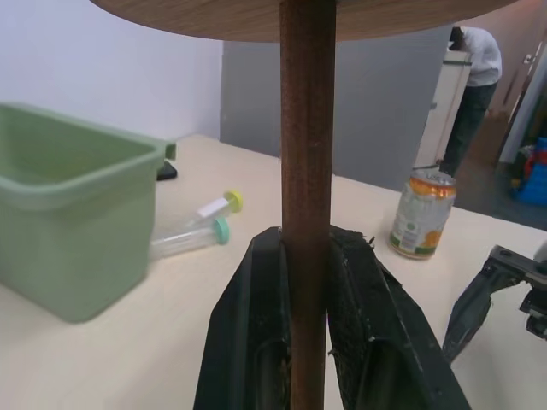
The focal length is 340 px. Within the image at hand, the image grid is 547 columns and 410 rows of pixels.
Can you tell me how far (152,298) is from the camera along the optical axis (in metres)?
0.334

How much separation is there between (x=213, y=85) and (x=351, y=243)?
33.44 inches

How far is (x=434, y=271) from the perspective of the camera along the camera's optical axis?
40.5cm

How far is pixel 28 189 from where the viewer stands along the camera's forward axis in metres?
0.212

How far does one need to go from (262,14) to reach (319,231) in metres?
0.061

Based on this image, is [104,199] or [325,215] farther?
[104,199]

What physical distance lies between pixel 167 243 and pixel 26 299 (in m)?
0.141

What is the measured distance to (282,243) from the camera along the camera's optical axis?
0.084m

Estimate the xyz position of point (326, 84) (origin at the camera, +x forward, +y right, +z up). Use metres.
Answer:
(0.077, 0.012, 0.028)

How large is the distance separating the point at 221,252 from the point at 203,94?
0.556 m

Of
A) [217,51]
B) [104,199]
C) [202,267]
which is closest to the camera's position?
[104,199]

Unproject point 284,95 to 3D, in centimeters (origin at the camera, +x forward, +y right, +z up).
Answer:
(8.0, 0.3, 2.6)

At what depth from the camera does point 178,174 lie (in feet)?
2.010

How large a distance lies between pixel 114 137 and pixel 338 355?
33.5 cm

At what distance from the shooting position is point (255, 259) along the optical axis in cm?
7.7

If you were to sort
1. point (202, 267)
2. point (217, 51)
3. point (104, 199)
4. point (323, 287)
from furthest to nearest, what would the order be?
point (217, 51), point (202, 267), point (104, 199), point (323, 287)

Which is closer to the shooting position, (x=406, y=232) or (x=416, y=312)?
(x=416, y=312)

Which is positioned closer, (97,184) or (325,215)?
(325,215)

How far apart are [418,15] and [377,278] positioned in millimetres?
72

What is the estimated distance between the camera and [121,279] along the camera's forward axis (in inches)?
12.40

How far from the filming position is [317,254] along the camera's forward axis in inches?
3.27

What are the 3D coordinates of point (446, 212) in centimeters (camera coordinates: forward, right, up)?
(39.1, 20.2, -0.7)

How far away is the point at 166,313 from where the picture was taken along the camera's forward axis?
32.0cm
